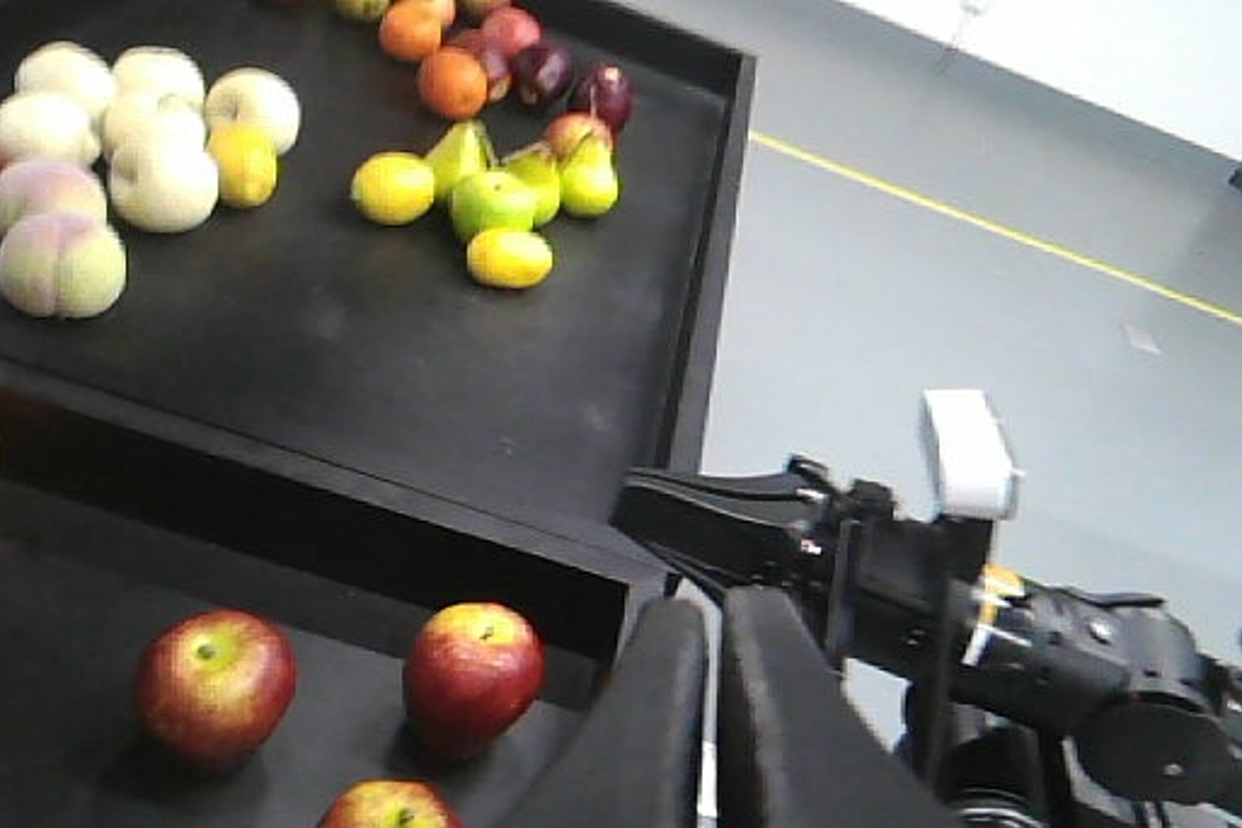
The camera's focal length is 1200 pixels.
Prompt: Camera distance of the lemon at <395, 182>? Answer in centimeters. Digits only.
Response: 108.8

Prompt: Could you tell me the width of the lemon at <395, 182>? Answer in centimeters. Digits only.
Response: 7.2

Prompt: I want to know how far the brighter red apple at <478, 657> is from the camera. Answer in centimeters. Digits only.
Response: 66.2

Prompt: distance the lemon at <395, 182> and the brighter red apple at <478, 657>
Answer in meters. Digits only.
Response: 0.562

